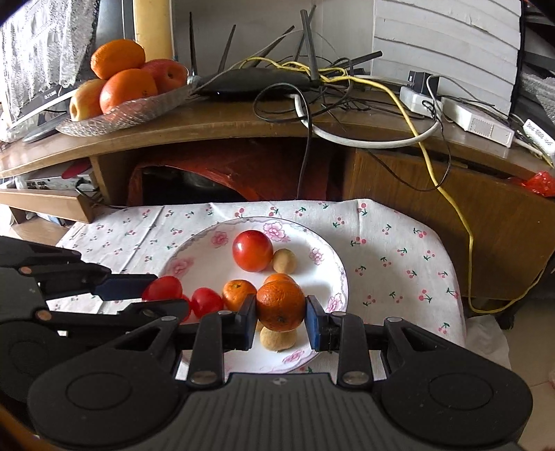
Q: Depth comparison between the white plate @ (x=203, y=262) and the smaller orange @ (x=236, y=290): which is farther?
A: The white plate.
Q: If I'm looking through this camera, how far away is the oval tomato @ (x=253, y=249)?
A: 25.2cm.
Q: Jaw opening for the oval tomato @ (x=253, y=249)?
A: 4.2cm.
